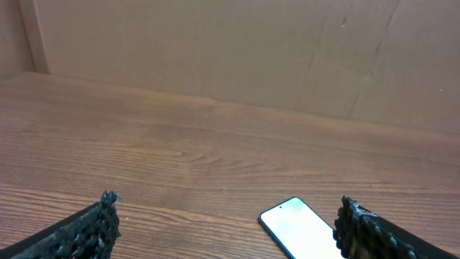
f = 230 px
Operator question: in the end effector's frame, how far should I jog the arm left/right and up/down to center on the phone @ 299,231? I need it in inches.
3.4 in right / 6.5 in down.
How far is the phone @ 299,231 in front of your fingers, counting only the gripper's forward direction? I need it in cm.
13.2 cm.
